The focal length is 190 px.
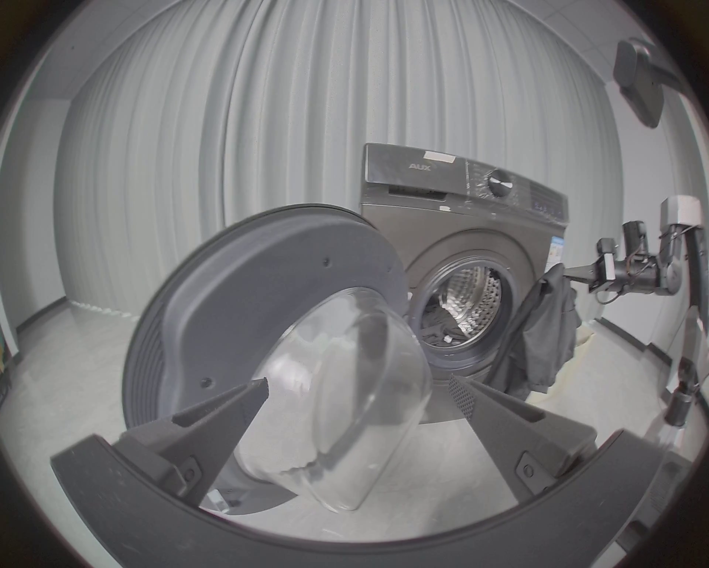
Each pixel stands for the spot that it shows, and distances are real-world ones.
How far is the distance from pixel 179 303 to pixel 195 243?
1.079 m

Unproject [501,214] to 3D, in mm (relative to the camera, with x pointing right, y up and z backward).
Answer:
(329, 153, -348)

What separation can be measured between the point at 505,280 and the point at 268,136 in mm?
1070

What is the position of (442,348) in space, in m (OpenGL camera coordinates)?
(0.281, -0.206, -0.560)

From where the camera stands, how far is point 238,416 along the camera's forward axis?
6.5 cm

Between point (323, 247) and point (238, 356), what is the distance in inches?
4.15

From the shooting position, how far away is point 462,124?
705 millimetres

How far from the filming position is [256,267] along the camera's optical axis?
4.51 inches

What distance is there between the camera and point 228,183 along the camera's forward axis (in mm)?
743

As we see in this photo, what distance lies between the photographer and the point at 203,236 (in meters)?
0.815

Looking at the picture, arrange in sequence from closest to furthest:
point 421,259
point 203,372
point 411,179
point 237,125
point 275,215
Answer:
1. point 203,372
2. point 275,215
3. point 411,179
4. point 421,259
5. point 237,125

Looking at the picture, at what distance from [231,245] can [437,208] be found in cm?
37.1

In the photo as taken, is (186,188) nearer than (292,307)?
No

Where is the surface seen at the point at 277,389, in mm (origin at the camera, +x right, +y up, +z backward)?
(-62, -86, -137)

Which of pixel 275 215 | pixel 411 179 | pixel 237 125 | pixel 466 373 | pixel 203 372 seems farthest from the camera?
pixel 237 125

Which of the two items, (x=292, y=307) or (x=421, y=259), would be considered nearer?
(x=292, y=307)

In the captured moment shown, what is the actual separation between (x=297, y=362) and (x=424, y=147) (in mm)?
996

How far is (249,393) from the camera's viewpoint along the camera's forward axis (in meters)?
0.078

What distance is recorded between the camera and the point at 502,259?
1.299 ft

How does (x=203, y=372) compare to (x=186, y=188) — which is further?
(x=186, y=188)

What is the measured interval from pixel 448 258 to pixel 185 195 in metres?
1.196

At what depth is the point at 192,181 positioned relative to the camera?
71.4 centimetres

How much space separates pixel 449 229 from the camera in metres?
0.367
